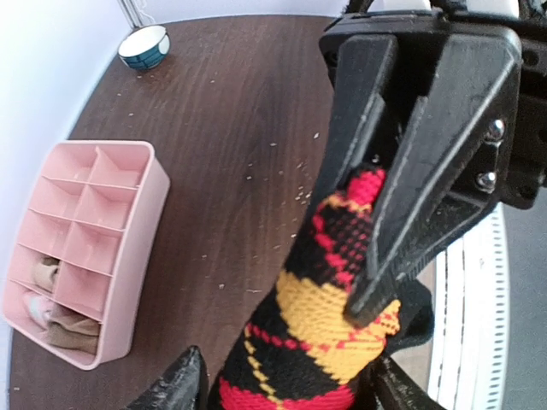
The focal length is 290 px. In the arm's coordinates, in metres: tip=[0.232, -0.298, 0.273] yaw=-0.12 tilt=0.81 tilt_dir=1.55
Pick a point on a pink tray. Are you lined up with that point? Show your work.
Pink tray: pixel (94, 213)
Where the gripper would land if it went straight down: (284, 363)
Error right in the image ~ -0.314 m
Error up in the image ~ 0.156 m
Image right, in the arm's axes = (cos(yaw), sin(yaw)) = (cos(-0.12), sin(-0.12)) = (0.993, -0.120)
Image up, in the arm's axes = (-sin(yaw), cos(yaw)) = (0.120, 0.993)
Move = error right * image right + error up * image up = -0.314 * (0.993, -0.120) + 0.156 * (0.120, 0.993) = (-0.293, 0.193) m
Target = tip + move = (0.232, -0.298) + (-0.293, 0.193) = (-0.061, -0.105) m
Length of the move = sqrt((-0.293)**2 + 0.193**2) = 0.351 m
Lined up (within 0.02 m)? 0.351 >= 0.02, so no
